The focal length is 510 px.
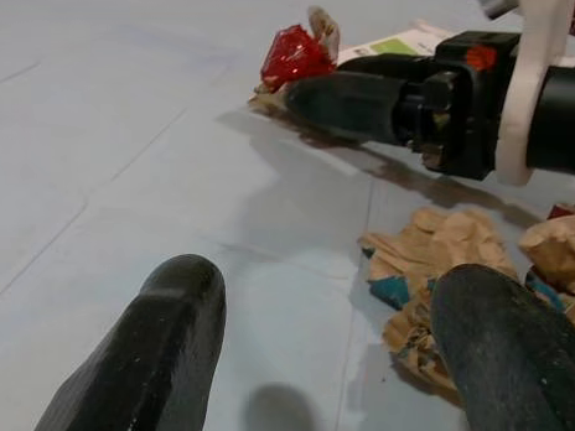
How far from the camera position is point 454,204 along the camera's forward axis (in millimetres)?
235

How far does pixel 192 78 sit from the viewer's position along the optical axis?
1.070ft

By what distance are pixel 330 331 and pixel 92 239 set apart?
94mm

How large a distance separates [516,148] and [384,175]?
0.220 ft

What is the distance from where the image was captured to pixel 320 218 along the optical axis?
0.21 m

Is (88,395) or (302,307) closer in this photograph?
(88,395)

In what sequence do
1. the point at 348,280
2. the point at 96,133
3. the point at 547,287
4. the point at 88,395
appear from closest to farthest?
the point at 88,395
the point at 547,287
the point at 348,280
the point at 96,133

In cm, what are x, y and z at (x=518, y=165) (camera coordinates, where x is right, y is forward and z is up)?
(9.3, 20.1, 2.0)

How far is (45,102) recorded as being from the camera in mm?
278

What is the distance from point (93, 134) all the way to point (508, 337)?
0.749 ft

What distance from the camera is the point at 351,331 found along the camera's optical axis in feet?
0.54

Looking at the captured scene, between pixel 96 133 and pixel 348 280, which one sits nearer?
pixel 348 280

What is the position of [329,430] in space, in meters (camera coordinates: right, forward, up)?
(0.011, 0.134, -0.059)

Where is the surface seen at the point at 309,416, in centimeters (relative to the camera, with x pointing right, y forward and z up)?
(0.6, 13.6, -5.6)

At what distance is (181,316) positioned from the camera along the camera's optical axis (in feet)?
0.24

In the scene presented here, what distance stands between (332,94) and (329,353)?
0.13m

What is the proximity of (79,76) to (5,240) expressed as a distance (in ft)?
0.54

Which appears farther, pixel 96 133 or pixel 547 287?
pixel 96 133

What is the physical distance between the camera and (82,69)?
0.32 metres

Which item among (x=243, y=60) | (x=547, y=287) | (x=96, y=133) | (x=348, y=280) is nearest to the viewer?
(x=547, y=287)

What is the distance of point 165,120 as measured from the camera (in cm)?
27.3

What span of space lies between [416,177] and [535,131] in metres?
0.07

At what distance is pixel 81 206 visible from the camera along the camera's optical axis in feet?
0.67
